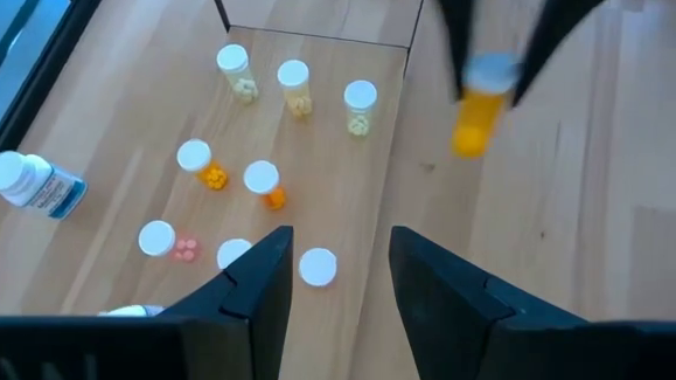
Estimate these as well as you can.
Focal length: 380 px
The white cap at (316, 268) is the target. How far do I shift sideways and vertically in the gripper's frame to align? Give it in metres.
Left: 0.003m, down: 0.093m
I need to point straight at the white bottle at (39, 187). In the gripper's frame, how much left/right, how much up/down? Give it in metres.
Left: 0.275m, down: 0.075m
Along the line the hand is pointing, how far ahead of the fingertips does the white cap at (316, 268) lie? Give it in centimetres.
Approximately 13.5cm
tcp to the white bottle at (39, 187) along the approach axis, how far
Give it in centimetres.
Approximately 24.9cm
